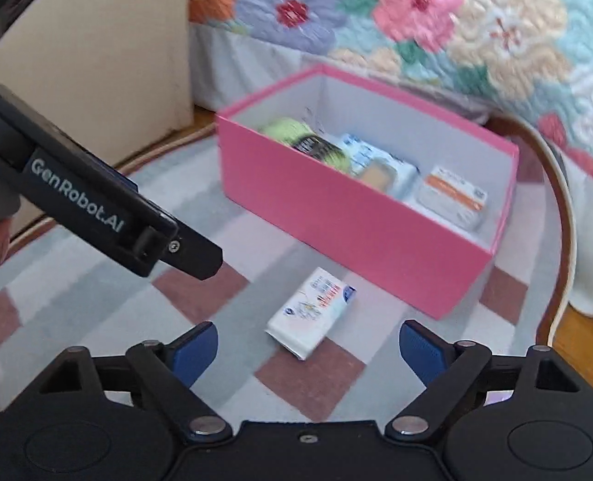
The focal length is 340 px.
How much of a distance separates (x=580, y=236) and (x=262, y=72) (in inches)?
19.19

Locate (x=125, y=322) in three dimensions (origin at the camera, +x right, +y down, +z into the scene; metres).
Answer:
(-0.155, 0.073, 0.275)

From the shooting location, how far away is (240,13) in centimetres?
41.6

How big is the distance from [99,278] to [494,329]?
0.407 meters

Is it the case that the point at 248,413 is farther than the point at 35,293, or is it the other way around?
the point at 35,293

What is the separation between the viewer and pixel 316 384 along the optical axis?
0.258m

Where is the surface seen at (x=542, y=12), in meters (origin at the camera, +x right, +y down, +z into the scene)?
(0.243, -0.233, 0.217)

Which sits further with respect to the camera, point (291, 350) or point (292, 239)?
point (292, 239)

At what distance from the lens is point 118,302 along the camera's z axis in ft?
0.945

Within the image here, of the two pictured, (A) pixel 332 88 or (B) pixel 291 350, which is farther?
(A) pixel 332 88

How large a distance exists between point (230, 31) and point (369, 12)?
20.7 centimetres

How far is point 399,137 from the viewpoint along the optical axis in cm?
42.6

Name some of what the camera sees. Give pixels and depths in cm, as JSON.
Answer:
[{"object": "beige cabinet panel", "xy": [96, 44], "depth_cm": 29.8}, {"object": "white tissue pack", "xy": [309, 312], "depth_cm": 28.0}]

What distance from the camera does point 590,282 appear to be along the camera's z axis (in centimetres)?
30.0

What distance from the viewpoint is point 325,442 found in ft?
0.173

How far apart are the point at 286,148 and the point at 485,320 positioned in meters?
0.263

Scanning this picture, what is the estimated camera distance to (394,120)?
0.414m

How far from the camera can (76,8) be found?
0.247 m
